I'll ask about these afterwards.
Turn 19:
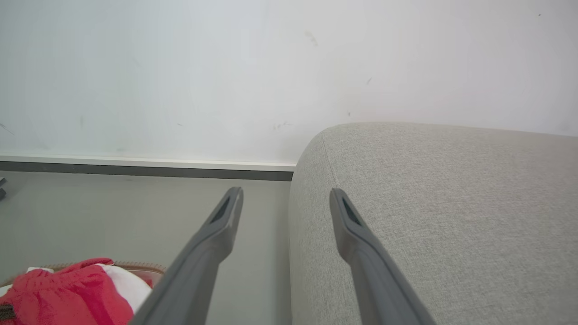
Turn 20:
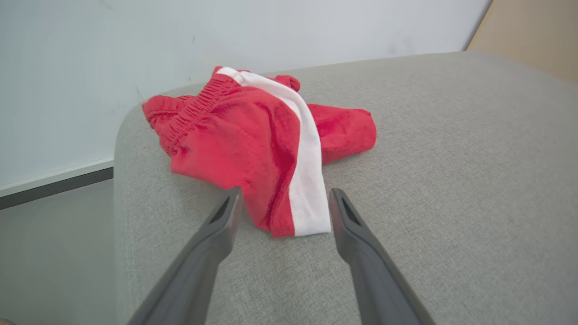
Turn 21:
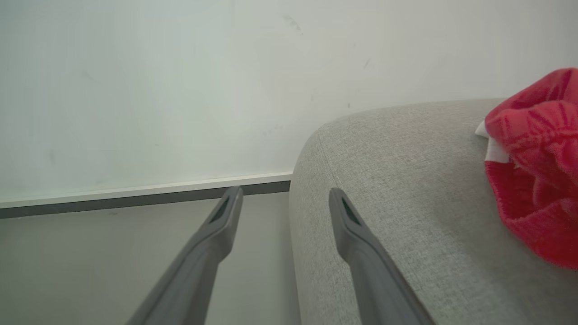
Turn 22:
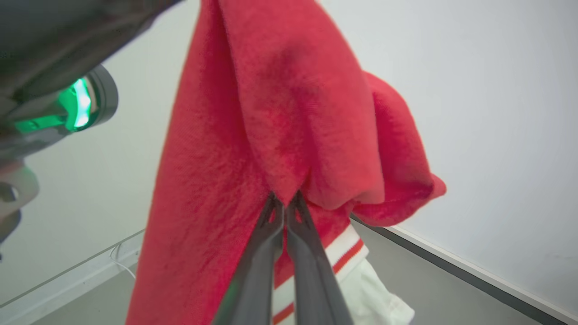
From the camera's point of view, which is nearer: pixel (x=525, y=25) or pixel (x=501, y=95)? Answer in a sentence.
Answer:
Out of pixel (x=525, y=25) and pixel (x=501, y=95), closest to the camera is pixel (x=525, y=25).
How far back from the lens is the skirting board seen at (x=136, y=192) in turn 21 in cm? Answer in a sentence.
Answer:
The range from the camera to the skirting board seen at (x=136, y=192) in turn 21 is 61.8 cm.
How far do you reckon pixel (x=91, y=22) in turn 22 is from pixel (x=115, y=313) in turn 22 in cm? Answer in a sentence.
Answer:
The segment joining pixel (x=91, y=22) in turn 22 and pixel (x=115, y=313) in turn 22 has a length of 56.1 cm.
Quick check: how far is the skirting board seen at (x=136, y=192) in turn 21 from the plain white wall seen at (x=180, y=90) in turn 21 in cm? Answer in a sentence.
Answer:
As the crow flies, the skirting board seen at (x=136, y=192) in turn 21 to the plain white wall seen at (x=180, y=90) in turn 21 is 33.6 cm.
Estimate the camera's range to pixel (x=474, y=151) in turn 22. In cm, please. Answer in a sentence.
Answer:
Measured from the camera, pixel (x=474, y=151) in turn 22 is 50.0 cm away.
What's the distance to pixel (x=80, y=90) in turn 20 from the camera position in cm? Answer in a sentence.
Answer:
The camera is separated from pixel (x=80, y=90) in turn 20 by 46.6 cm.
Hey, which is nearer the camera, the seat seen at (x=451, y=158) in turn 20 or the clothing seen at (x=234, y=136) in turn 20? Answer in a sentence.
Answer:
In the depth comparison of the seat seen at (x=451, y=158) in turn 20 and the clothing seen at (x=234, y=136) in turn 20, the closer one is the clothing.
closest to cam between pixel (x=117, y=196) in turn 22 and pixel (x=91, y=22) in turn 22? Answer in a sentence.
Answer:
Of pixel (x=117, y=196) in turn 22 and pixel (x=91, y=22) in turn 22, the one in front from the camera's view is pixel (x=91, y=22) in turn 22.
